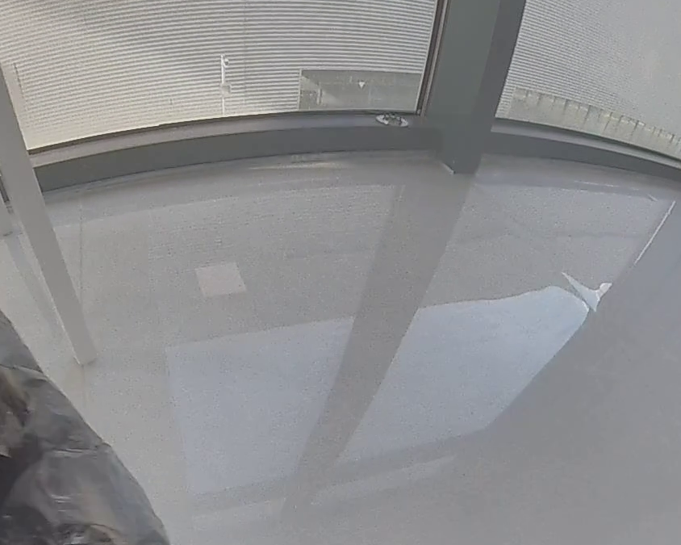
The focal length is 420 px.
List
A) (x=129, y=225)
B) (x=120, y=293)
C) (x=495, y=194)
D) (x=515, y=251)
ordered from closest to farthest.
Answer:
(x=120, y=293) → (x=129, y=225) → (x=515, y=251) → (x=495, y=194)

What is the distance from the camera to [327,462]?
39.9cm

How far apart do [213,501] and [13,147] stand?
0.35 m

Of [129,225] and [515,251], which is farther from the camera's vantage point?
[515,251]

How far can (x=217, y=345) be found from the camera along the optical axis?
48.0 centimetres

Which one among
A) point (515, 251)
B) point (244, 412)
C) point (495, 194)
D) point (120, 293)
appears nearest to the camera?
point (244, 412)

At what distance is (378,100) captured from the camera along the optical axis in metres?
1.00

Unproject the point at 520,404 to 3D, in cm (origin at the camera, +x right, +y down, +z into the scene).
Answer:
(23.2, 14.8, 52.2)

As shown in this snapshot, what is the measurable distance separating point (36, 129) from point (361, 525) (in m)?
0.86

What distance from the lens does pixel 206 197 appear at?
0.73 metres

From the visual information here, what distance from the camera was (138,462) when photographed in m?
0.35

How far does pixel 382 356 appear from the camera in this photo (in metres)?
0.53

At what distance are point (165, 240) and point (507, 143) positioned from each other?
2.892 feet

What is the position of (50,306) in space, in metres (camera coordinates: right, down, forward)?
(-0.386, 0.027, 0.478)

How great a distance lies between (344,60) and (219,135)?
0.32 meters

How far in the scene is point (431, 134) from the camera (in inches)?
39.35

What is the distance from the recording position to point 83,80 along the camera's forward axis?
680 mm

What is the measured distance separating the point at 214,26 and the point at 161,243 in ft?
1.45

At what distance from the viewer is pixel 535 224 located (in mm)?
893

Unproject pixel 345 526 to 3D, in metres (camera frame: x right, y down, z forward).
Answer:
(0.019, 0.229, 0.352)

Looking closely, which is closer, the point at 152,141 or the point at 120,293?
the point at 120,293

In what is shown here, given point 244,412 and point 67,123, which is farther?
point 67,123

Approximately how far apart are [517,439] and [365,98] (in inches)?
30.19
